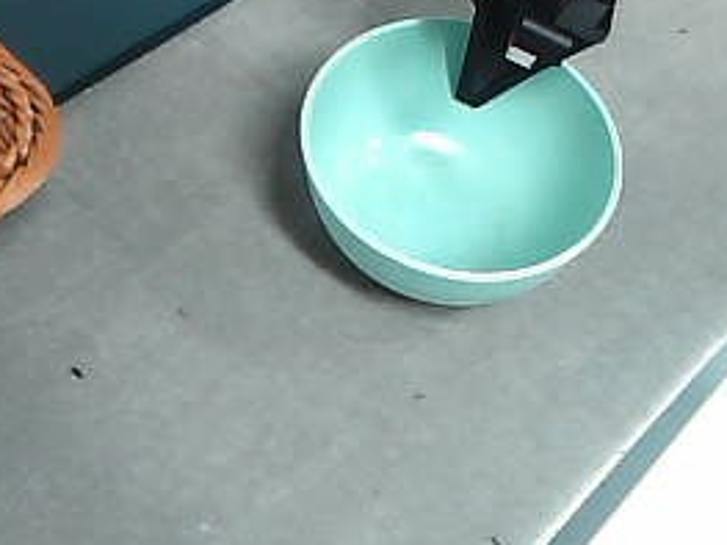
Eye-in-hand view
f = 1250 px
Comparing the spot at pixel x=639, y=106 and the spot at pixel x=526, y=258, the more distant object is the spot at pixel x=639, y=106.
The segment joining the spot at pixel x=501, y=388 and the spot at pixel x=192, y=142 has a length of 158 mm.
Seen from the camera, the spot at pixel x=192, y=142 lies at a depth of 505 mm.
The camera is separated from the spot at pixel x=357, y=139 by 485 mm.
From where the picture was taken, the spot at pixel x=501, y=388 is about 471 mm away.
The spot at pixel x=139, y=513 is at a depth of 424 mm.
The spot at pixel x=545, y=319 appears at a camera distance of 489 mm.
